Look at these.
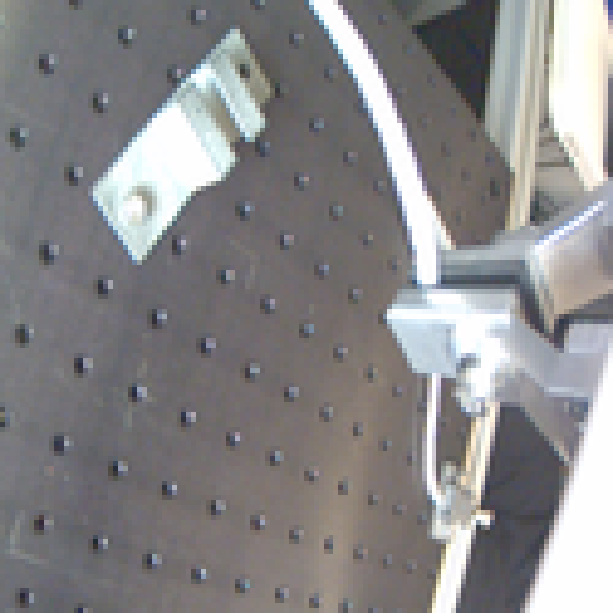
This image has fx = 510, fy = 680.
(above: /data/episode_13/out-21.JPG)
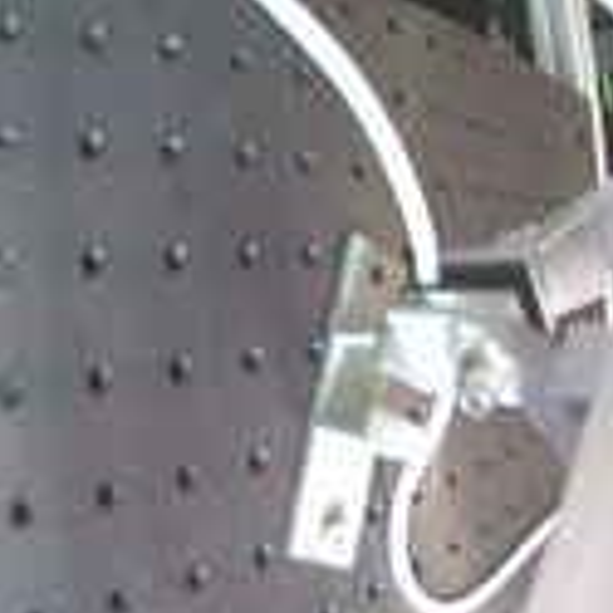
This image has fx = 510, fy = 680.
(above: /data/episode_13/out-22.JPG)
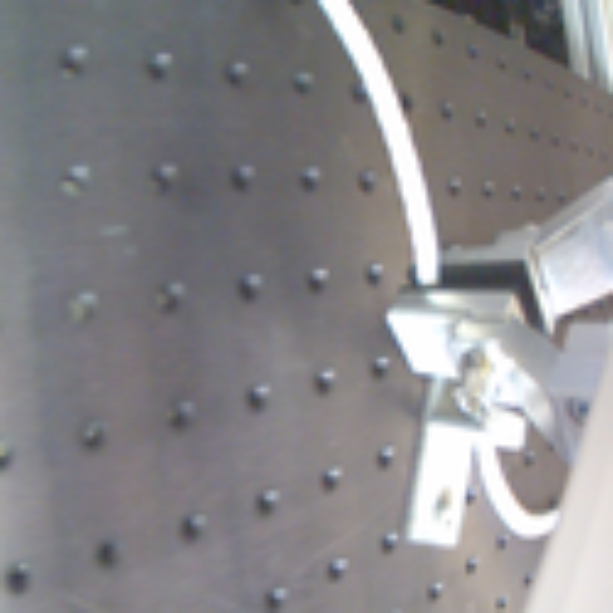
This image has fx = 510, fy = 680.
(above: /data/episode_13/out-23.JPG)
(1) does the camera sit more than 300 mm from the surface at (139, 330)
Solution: No.
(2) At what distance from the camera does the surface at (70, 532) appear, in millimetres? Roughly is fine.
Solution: 116
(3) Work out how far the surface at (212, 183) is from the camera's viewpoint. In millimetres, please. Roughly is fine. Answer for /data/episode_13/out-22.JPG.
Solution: 152
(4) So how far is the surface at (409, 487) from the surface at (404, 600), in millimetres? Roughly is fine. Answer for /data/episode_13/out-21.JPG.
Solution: 58
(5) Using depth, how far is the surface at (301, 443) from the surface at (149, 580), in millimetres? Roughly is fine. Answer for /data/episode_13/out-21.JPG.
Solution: 88
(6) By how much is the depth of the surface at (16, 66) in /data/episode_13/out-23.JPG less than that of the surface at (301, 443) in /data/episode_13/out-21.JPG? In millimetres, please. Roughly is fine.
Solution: 138
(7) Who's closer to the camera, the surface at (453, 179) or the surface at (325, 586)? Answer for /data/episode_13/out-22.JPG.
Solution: surface at (325, 586)
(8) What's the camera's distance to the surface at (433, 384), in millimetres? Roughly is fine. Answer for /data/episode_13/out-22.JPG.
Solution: 166
